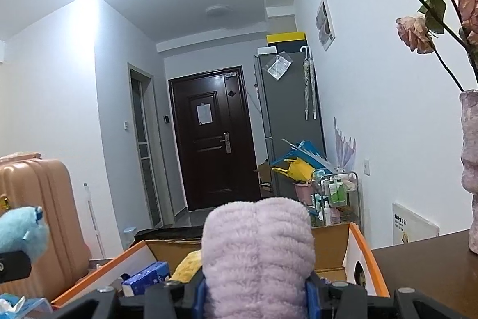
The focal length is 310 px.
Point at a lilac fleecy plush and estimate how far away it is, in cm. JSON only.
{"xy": [257, 271], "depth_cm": 11.0}
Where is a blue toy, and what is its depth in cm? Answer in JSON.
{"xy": [15, 230], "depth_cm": 15.9}
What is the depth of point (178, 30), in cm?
378.3
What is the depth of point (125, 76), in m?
3.01
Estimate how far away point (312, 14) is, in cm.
223.2
